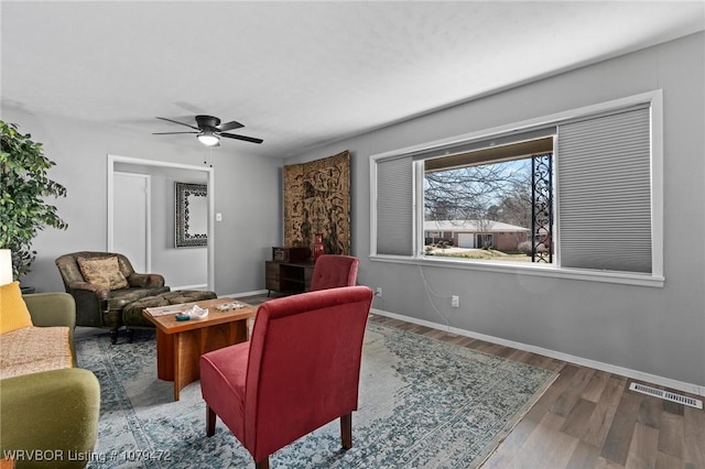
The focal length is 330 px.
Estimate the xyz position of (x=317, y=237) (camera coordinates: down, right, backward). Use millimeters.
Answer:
(42, -528, -4961)

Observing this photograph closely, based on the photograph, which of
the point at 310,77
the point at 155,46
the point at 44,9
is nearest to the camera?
the point at 44,9

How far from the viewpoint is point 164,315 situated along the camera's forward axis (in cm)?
238

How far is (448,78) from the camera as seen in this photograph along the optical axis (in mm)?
2869

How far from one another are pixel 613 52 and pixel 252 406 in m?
3.32

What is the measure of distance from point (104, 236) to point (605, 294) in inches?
213

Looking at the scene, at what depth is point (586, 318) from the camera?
267cm

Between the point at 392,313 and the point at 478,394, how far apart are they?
199 centimetres

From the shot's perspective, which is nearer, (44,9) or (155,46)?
(44,9)

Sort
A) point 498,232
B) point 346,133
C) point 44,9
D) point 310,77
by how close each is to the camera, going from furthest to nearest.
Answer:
point 346,133 → point 498,232 → point 310,77 → point 44,9

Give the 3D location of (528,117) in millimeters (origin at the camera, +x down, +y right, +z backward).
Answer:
(-1073, 1607, -2984)

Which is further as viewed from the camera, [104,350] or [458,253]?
[458,253]

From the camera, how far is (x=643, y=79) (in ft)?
7.89

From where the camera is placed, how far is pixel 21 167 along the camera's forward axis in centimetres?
287

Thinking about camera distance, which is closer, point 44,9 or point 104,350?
point 44,9

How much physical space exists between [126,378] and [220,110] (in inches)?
107

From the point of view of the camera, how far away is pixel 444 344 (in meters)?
3.20

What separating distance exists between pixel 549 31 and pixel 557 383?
96.9 inches

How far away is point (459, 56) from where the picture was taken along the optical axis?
250cm

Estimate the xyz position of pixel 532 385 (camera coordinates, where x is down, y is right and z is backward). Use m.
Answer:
(1.09, 1.29, -2.34)

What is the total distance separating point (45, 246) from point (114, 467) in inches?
135

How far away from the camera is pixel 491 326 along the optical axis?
128 inches

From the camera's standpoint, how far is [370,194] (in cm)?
441
